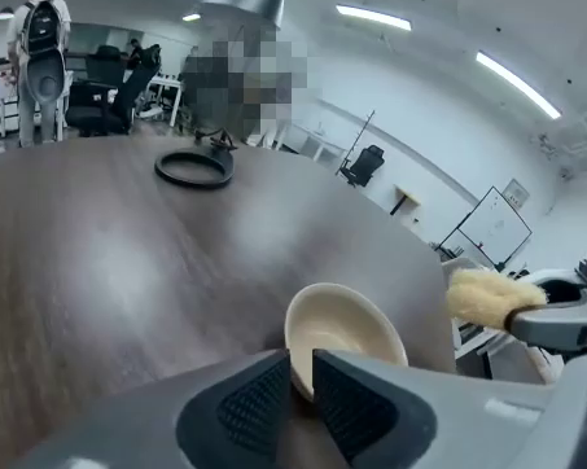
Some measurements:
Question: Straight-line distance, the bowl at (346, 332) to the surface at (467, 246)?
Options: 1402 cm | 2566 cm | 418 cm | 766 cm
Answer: 418 cm

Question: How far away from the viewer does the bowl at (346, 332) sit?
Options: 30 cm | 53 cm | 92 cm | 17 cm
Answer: 17 cm

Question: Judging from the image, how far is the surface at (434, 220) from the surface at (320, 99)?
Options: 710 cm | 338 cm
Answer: 338 cm

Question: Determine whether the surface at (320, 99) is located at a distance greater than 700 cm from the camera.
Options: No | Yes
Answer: No

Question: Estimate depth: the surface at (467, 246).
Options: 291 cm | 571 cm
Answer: 291 cm

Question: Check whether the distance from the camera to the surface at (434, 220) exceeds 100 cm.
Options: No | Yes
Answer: Yes

